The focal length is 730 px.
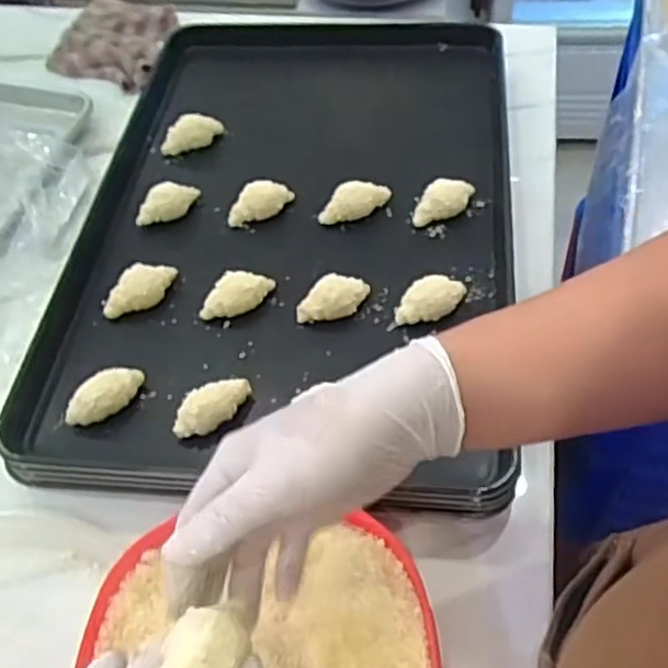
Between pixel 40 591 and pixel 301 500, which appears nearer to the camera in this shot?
pixel 301 500

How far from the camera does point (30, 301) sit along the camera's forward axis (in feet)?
2.317

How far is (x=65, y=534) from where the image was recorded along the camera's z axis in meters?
0.562

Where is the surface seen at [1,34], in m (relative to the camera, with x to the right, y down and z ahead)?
(-0.478, -0.431, 1.063)

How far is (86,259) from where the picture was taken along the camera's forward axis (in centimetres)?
68.6

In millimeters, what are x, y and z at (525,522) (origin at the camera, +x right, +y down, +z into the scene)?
(144, 141, 541)

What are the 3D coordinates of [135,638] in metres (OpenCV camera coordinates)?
(-0.122, 0.187, 0.445)

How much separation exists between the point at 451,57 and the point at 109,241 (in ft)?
1.536

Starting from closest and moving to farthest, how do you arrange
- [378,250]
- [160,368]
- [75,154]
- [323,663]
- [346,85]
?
1. [323,663]
2. [160,368]
3. [378,250]
4. [75,154]
5. [346,85]

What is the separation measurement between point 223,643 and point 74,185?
59.3 centimetres

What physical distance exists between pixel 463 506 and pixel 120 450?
269 millimetres

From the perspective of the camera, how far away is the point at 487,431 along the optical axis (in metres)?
0.373

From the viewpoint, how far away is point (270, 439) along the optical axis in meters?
0.344

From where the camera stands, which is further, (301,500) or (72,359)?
(72,359)

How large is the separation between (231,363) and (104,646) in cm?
25.2

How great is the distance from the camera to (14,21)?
3.512 feet

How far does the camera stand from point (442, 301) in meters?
0.620

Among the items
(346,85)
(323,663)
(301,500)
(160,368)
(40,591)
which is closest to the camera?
(301,500)

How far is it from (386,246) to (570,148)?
1735 millimetres

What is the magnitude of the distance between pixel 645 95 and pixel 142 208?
1.669ft

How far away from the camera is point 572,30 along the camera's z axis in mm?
1992

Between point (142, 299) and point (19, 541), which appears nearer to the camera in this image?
point (19, 541)

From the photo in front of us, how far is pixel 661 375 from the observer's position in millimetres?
360
